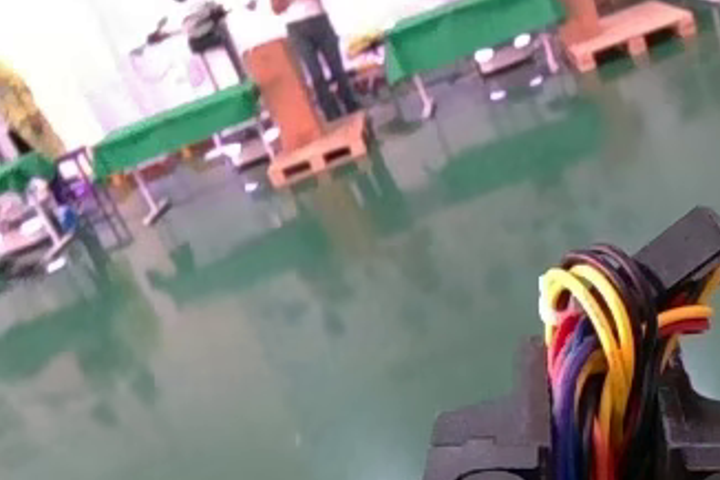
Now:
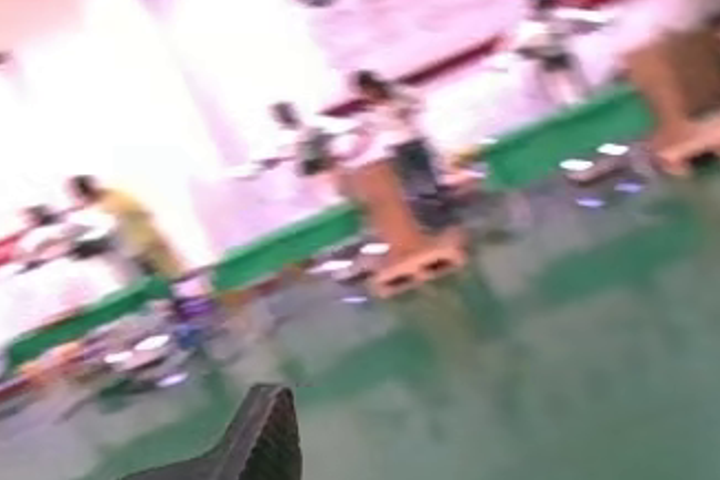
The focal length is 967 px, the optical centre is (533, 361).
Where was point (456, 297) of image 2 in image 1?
[355, 188]
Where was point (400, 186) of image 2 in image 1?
[299, 69]
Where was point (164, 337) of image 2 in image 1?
[45, 219]
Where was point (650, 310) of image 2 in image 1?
[552, 208]
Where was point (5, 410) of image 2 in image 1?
out of view
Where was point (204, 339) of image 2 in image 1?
[88, 223]
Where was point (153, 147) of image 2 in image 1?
[28, 12]
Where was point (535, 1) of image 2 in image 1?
out of view
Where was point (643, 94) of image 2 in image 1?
out of view
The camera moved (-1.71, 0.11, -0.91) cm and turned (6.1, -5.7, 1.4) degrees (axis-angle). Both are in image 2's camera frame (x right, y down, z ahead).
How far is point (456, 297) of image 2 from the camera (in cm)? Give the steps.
Match in image 1: (355, 188)
Lens distortion: small
Without the rotation = (355, 188) rotated by (-6.1, 5.7, -1.4) degrees = (452, 297)
Disparity in x = 452 − 456 = -4 px, too small to triangulate
Depth ≈ 516.8 cm
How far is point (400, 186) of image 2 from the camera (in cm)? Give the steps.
Match in image 1: (299, 69)
Lens distortion: small
Without the rotation = (299, 69) rotated by (-6.1, 5.7, -1.4) degrees = (398, 187)
Disparity in x = 398 − 400 = -2 px, too small to triangulate
Depth ≈ 607.5 cm
